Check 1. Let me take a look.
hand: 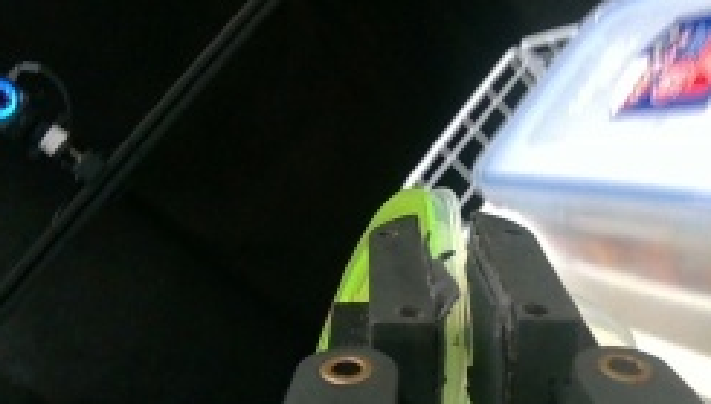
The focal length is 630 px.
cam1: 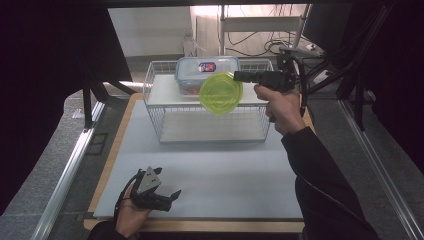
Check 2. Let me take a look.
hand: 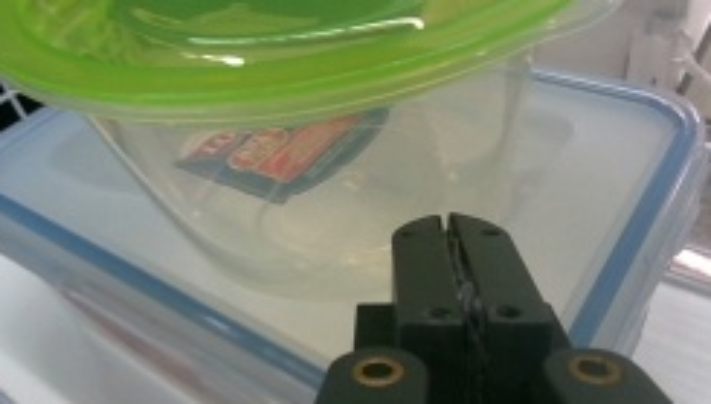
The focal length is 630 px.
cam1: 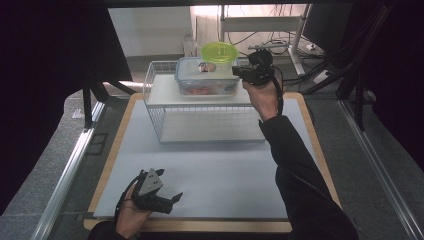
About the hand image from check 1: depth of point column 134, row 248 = 117.9 centimeters
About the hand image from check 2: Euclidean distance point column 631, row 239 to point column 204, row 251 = 9.7 centimeters
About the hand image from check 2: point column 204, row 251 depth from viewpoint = 15.2 centimeters
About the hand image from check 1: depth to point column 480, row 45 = 139.6 centimeters
